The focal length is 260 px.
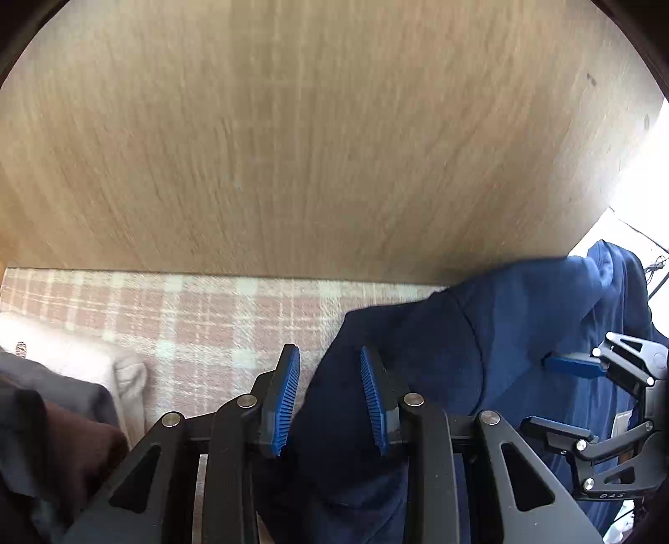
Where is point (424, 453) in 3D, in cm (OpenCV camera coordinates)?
(2.5, 4.6, 5.6)

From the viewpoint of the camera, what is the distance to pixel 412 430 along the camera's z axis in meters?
0.07

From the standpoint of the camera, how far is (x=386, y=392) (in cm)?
8.4

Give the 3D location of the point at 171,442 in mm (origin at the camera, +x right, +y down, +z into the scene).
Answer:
(-50, 49, 57)

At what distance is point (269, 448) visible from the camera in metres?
0.06

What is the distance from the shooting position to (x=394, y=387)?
87mm

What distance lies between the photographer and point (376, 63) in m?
0.07

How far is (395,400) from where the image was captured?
7.9 cm

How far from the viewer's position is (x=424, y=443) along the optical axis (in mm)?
59

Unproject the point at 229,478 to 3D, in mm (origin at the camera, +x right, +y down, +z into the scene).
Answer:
(-26, 49, 47)

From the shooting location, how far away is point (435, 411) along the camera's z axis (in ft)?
0.23

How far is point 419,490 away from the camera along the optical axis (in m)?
0.04
